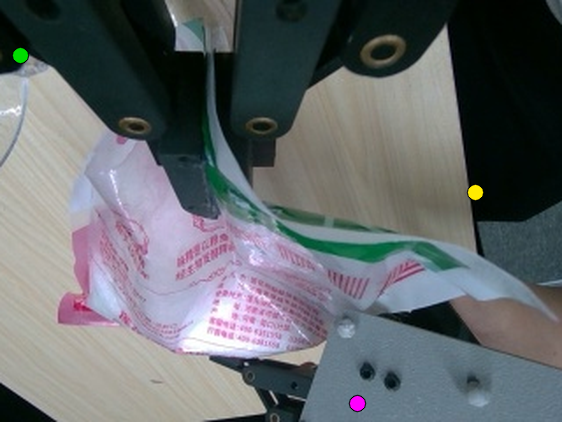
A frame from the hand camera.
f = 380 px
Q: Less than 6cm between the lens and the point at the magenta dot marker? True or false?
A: False.
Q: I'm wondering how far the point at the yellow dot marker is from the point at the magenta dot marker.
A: 31cm.
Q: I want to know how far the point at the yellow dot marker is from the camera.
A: 37cm.
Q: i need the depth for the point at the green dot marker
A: 6cm.
